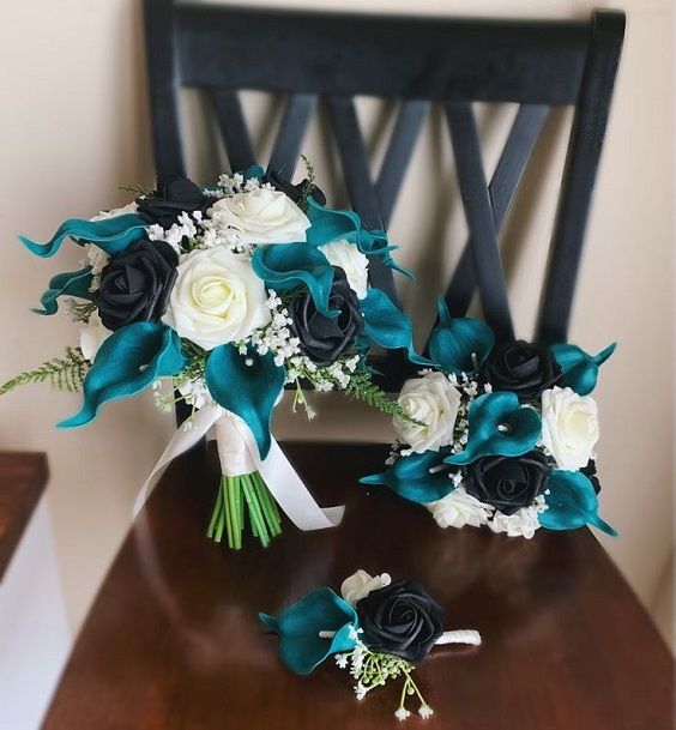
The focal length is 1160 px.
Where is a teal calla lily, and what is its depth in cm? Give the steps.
Position in the image: (128, 367)
Edge pixels: (56, 424), (173, 331)
Span in pixels = √((173 − 56)² + (424 − 331)²) = 149 px
Real span ≈ 10.5 cm
Depth = focal length × real span / span in pixels = 1160 × 10.5 / 149 = 81.7 cm
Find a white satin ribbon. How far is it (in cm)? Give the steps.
Position in the image: (245, 463)
Edge pixels: (173, 436), (343, 511)
Span in pixels = √((343 − 173)² + (511 − 436)²) = 186 px
Real span ≈ 14.8 cm
Depth = focal length × real span / span in pixels = 1160 × 14.8 / 186 = 92.3 cm
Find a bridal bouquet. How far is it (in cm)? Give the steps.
Position in the image: (498, 434)
Edge pixels: (404, 384), (615, 532)
Span in pixels = √((615 − 404)² + (532 − 384)²) = 258 px
Real span ≈ 20.9 cm
Depth = focal length × real span / span in pixels = 1160 × 20.9 / 258 = 94.0 cm
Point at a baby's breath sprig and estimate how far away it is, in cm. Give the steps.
Position in the image: (380, 675)
Edge pixels: (340, 653), (433, 711)
Span in pixels = √((433 − 340)² + (711 − 653)²) = 110 px
Real span ≈ 7.8 cm
Depth = focal length × real span / span in pixels = 1160 × 7.8 / 110 = 82.3 cm
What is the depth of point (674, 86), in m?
0.976
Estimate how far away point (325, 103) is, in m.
0.966
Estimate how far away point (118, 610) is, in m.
0.890
